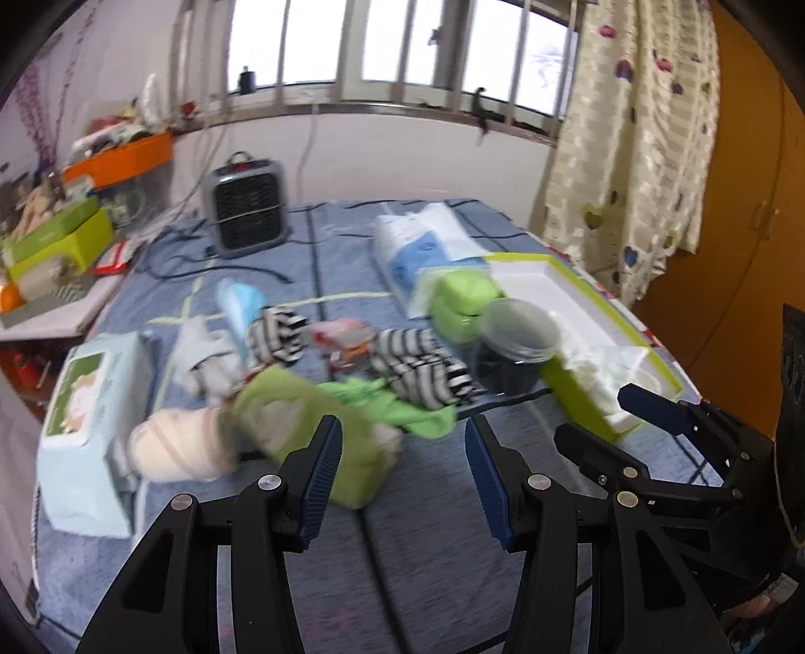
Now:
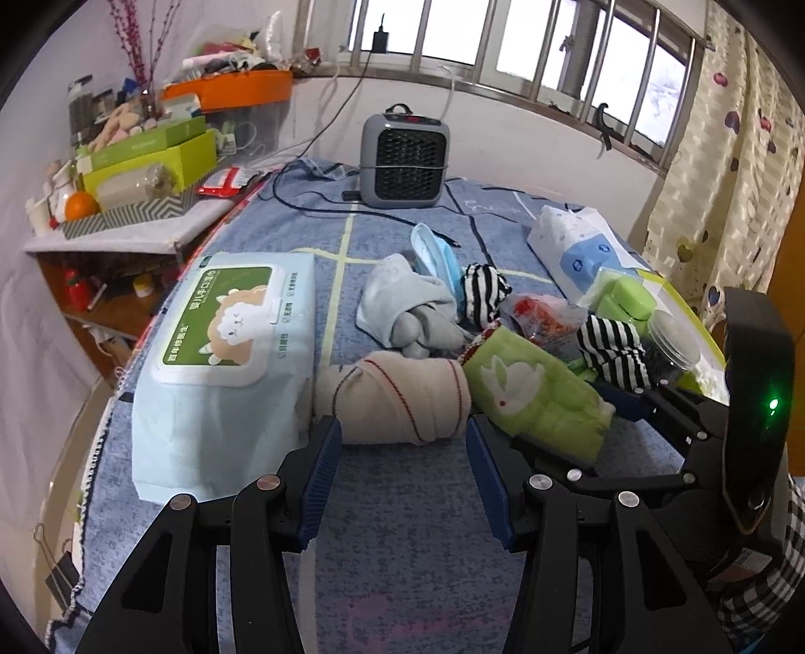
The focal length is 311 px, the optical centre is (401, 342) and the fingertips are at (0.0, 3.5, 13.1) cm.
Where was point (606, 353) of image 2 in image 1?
[396, 369]
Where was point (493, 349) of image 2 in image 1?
[253, 392]
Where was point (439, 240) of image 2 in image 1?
[250, 287]
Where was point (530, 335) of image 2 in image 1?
[332, 361]
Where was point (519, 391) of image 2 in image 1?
[278, 428]
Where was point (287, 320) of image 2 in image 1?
[107, 394]
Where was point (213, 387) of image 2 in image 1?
[66, 448]
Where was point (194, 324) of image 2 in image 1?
[61, 405]
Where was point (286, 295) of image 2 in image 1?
[109, 374]
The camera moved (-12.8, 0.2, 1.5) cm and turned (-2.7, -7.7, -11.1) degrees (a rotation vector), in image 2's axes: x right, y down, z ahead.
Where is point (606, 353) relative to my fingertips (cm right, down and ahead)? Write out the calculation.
In image 1: (396, 369)
Lens distortion: too large to triangulate
Depth ≈ 19.1 cm
Right of the camera ≈ 15.0 cm
Down from the camera ≈ 0.9 cm
From the fingertips = (right, down, depth) - fingertips = (15.0, 0.9, 19.1) - (0.0, 3.5, 13.1) = (15.0, -2.6, 6.0) cm
Would closing now pinch that exact spot? no
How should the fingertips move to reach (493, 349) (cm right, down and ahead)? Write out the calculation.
In image 1: (253, 392)
Lens distortion: too large to triangulate
Depth ≈ 18.0 cm
Right of the camera ≈ 5.5 cm
Down from the camera ≈ 0.5 cm
From the fingertips = (right, down, depth) - fingertips = (5.5, 0.5, 18.0) - (0.0, 3.5, 13.1) = (5.5, -3.0, 4.9) cm
Would closing now pinch that exact spot? no
